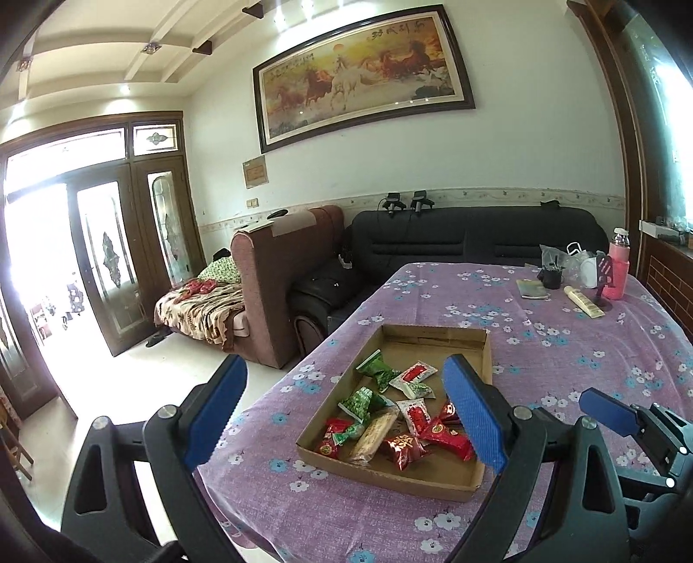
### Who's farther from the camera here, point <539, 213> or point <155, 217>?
point <155, 217>

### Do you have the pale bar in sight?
yes

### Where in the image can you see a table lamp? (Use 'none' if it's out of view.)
none

